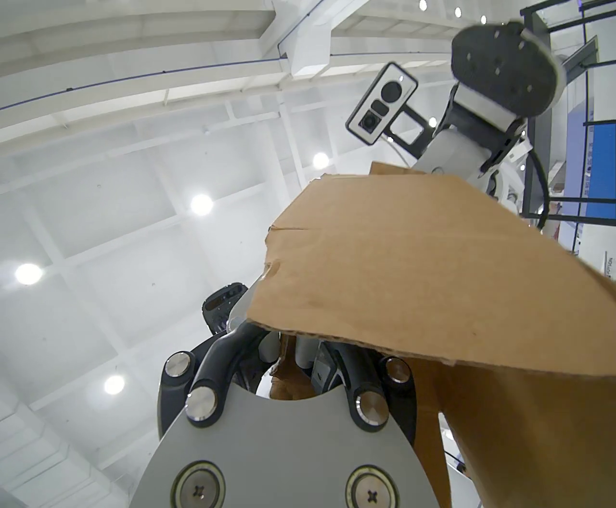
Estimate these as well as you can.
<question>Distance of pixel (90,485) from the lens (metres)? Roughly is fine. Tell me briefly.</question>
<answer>About 3.6 m from the camera.</answer>
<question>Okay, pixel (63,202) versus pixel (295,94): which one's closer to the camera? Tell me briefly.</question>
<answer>That would be pixel (63,202).</answer>
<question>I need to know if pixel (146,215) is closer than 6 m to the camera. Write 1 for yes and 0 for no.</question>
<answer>1</answer>
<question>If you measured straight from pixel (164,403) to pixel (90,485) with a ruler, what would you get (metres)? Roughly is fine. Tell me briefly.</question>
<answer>Looks like 6.2 m.</answer>
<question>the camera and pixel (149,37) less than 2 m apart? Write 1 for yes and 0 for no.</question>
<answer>0</answer>
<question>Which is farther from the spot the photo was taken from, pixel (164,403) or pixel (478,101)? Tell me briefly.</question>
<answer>Pixel (478,101) is further.</answer>
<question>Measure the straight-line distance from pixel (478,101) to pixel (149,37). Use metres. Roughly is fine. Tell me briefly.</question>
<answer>roughly 4.0 m</answer>
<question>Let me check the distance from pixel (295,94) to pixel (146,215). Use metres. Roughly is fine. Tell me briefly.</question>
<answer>3.0 m</answer>
